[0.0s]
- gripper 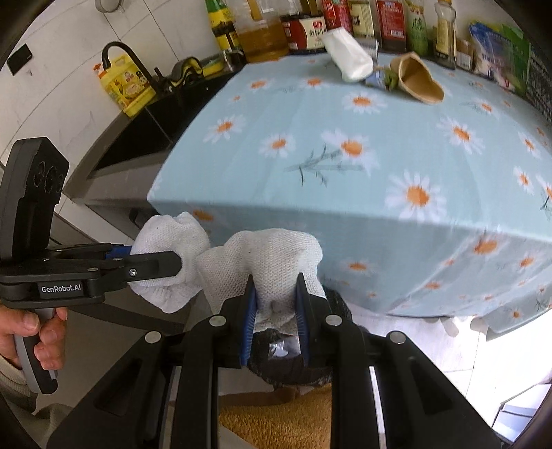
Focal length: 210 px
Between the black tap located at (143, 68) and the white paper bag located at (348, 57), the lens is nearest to the white paper bag.
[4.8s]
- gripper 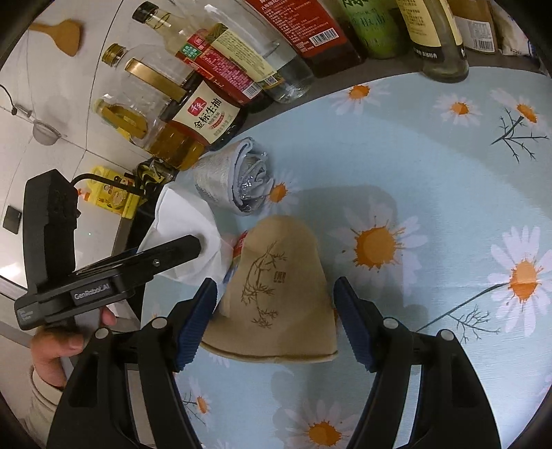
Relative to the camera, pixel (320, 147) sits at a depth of 17.9 cm.
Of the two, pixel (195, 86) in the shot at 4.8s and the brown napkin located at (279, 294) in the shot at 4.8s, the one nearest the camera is the brown napkin located at (279, 294) in the shot at 4.8s.
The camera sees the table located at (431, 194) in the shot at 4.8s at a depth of 10.5 cm.
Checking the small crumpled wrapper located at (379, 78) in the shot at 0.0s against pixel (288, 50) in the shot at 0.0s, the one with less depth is the small crumpled wrapper located at (379, 78) in the shot at 0.0s.
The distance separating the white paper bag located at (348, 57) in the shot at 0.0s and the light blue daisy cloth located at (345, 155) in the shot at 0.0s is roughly 16.5 cm.
